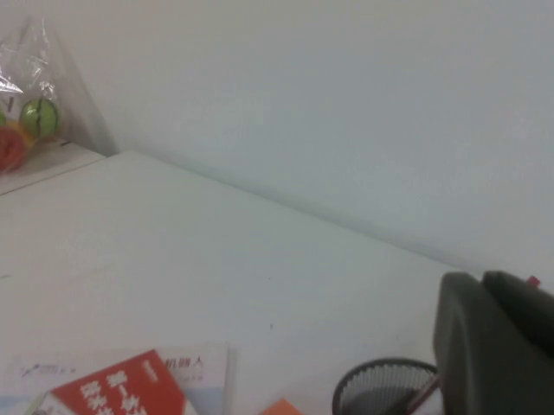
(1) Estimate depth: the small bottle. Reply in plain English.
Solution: This image doesn't seem to have a small bottle in it.
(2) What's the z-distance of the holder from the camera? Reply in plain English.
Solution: 36.3 cm or so.
